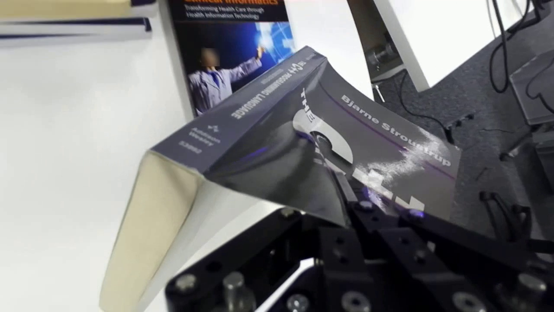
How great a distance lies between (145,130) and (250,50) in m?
0.159

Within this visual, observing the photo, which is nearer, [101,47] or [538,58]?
[101,47]

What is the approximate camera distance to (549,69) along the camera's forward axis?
2.045 meters

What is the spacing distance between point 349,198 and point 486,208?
7.084 ft

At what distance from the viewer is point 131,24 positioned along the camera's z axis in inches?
11.13

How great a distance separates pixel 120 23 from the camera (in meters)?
0.277

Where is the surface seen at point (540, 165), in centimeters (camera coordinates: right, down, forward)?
(199.1, 7.6, 220.5)

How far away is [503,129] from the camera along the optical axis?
6.723 ft

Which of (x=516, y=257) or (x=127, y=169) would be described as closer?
(x=516, y=257)

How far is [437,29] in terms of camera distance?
541 millimetres

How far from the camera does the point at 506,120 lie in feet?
6.826

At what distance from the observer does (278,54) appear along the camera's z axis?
384mm

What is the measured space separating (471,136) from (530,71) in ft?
2.634

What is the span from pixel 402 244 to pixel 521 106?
278.1 cm

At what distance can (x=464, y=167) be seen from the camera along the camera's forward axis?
5.918 feet

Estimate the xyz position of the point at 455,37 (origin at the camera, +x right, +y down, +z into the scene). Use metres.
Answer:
(0.346, -0.223, 0.562)

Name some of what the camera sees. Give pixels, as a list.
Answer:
- bent cover [268, 169]
- cream page block [151, 216]

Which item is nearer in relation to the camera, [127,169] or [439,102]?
[127,169]
